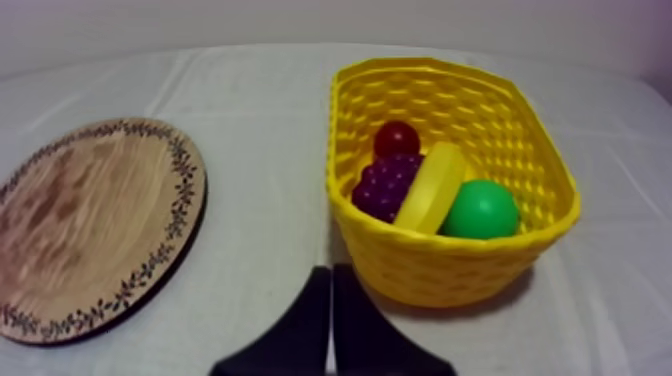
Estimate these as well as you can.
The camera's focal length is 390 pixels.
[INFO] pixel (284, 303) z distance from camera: 29.1 cm
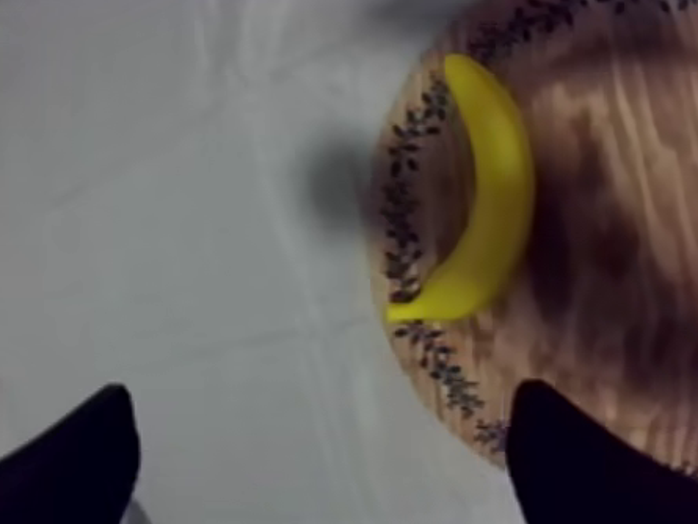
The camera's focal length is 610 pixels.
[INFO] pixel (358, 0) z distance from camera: 33.4 cm
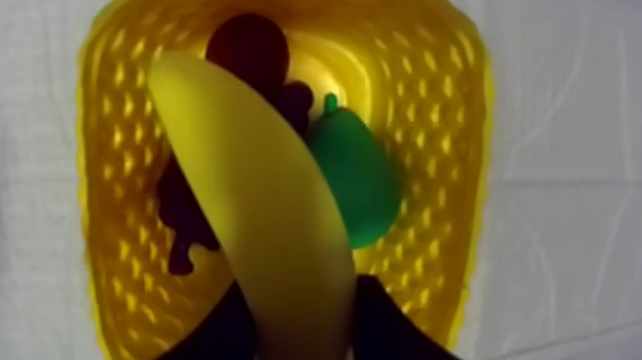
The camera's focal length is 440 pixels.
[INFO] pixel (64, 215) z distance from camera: 26.1 cm
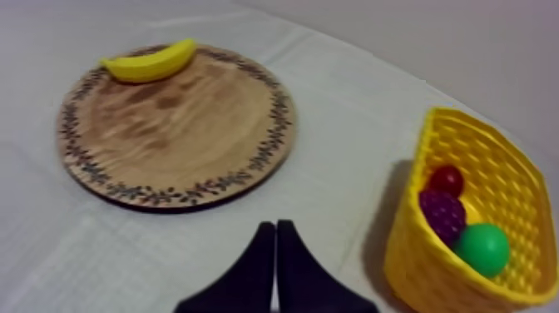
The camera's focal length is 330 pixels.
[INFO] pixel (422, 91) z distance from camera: 56.8 cm
